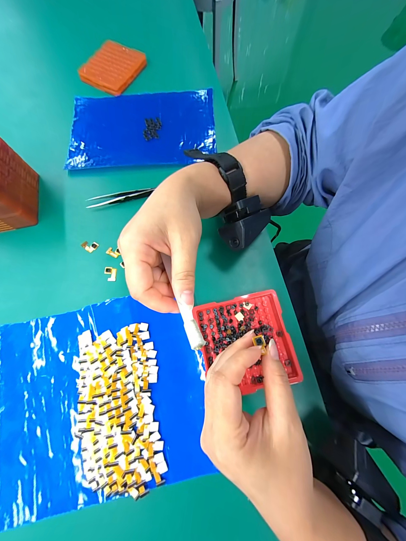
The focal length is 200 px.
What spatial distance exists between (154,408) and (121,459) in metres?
0.05

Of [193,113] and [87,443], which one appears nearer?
[87,443]

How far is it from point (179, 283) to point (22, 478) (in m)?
0.26

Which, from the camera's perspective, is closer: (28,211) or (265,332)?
(265,332)

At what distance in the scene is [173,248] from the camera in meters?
0.16

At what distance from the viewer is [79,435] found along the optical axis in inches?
8.06

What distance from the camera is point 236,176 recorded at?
0.21 meters

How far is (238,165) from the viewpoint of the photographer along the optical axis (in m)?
0.21

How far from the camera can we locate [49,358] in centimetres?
22.7

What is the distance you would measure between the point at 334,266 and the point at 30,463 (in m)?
0.40

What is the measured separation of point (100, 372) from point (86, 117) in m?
0.38

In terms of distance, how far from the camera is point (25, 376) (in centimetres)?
22.3

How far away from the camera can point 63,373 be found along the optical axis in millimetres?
222

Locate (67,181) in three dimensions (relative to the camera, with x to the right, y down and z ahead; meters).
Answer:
(-0.200, -0.131, 0.301)

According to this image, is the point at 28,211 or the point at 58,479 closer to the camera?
the point at 58,479

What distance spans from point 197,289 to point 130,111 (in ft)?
1.00

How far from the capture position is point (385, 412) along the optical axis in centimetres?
18.3

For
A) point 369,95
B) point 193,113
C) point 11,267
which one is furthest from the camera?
point 193,113

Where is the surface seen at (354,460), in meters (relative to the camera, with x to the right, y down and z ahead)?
(0.125, 0.157, 0.162)

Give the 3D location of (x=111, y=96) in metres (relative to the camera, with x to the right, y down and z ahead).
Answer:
(-0.150, -0.284, 0.339)

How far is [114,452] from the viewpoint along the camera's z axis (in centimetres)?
19.8

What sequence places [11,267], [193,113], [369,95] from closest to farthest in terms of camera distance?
[369,95] < [11,267] < [193,113]

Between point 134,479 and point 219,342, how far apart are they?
0.15 metres
